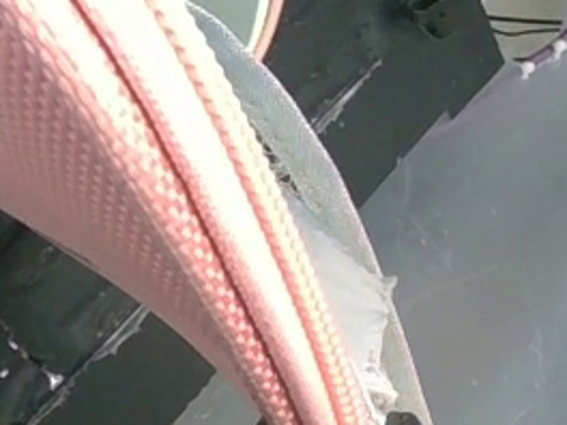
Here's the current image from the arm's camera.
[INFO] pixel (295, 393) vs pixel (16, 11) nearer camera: pixel (16, 11)
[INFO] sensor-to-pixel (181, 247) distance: 9.7cm
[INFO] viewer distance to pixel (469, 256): 59.4cm
